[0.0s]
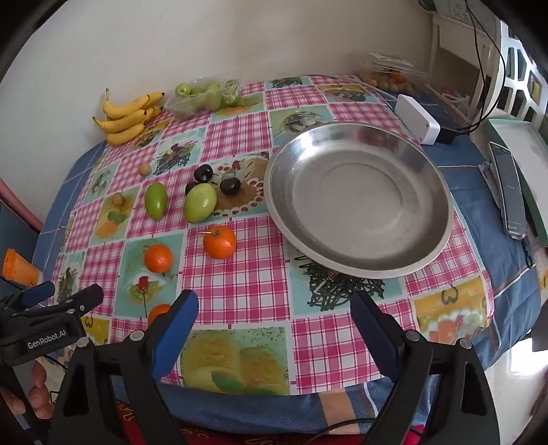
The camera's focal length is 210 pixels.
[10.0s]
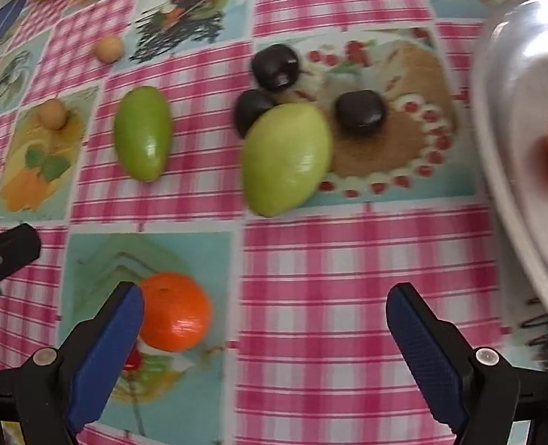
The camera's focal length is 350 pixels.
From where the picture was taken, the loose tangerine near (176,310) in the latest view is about 0.138 m away.
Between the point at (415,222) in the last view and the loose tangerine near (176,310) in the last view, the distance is 0.115 m.
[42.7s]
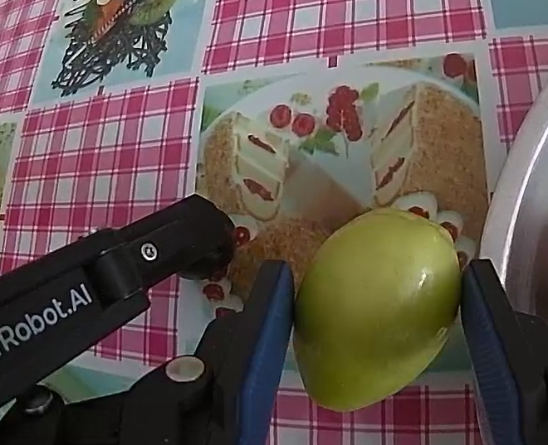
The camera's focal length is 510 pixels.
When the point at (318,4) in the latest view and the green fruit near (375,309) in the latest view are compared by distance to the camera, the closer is the green fruit near (375,309) in the latest view.
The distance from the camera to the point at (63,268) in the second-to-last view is 0.191 m.
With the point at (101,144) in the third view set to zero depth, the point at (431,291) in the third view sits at -0.127 m.
